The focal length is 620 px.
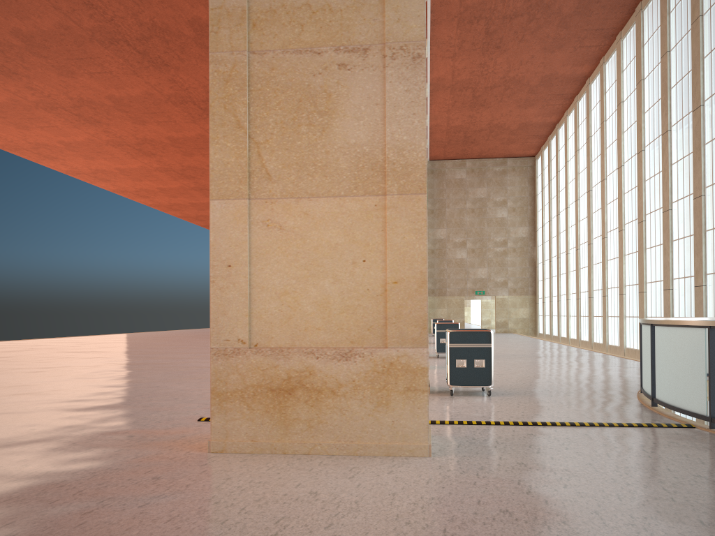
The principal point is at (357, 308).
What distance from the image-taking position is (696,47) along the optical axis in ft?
79.8

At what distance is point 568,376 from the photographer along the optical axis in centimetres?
1865

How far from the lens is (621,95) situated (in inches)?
1330

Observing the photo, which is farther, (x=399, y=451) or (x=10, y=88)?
(x=10, y=88)

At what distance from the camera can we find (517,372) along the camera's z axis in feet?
65.9

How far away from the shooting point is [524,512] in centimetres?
591

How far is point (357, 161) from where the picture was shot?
27.7 feet

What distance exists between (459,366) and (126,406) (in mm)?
7381

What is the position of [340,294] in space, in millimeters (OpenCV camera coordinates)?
(-234, -196, 8439)

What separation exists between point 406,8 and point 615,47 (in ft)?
104

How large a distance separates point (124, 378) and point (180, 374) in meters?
1.84

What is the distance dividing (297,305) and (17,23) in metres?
32.9

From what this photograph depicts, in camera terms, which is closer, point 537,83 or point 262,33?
point 262,33

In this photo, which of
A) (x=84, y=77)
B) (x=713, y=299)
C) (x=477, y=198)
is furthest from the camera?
(x=477, y=198)

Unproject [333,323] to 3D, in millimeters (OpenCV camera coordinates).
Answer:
(-330, 205, 8452)

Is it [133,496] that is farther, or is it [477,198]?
[477,198]

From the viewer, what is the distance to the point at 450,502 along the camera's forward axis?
20.4 feet

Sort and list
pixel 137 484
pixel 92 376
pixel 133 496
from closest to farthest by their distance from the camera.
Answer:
pixel 133 496 → pixel 137 484 → pixel 92 376

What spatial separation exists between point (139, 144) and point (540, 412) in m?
52.0

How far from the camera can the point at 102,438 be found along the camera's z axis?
962 centimetres

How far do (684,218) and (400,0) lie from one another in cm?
2191

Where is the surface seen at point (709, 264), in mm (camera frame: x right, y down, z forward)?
(13479, -1670, 23642)

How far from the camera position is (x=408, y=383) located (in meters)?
8.29
